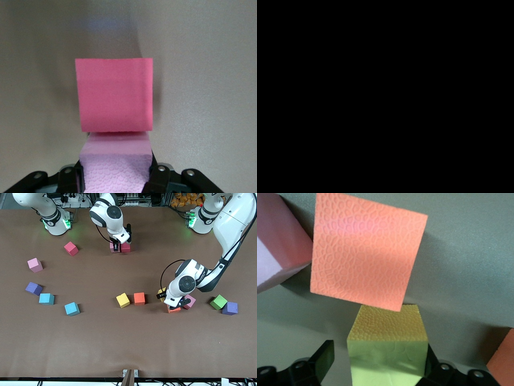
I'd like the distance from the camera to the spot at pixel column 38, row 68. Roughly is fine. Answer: That's 19 cm.
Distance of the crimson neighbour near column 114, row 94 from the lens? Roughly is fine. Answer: Roughly 12 cm from the viewpoint.
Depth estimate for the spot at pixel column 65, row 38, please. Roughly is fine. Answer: About 18 cm from the camera.
